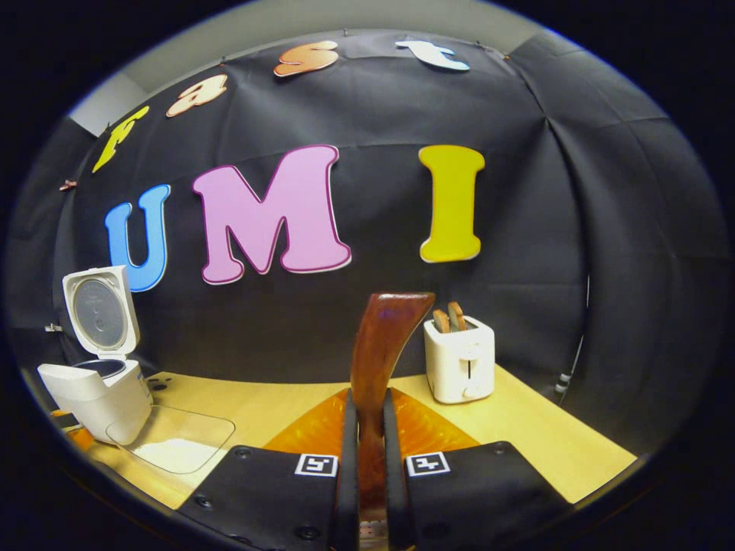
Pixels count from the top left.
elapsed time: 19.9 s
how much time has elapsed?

19.9 s

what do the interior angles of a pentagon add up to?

540 degrees

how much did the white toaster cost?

can't tell from the photo

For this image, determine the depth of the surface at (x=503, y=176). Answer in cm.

49.0 centimeters

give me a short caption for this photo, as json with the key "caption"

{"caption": "a gripper holding a dark wooden utensil over a table, with big colourful letters on a black backdrop"}

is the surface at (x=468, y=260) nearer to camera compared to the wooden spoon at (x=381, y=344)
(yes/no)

no

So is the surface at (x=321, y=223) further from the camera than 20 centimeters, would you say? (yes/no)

yes

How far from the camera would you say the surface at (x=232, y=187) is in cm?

45.9 centimeters

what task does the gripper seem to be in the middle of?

it seems to be using a wooden utensil, maybe for scooping or serving food.

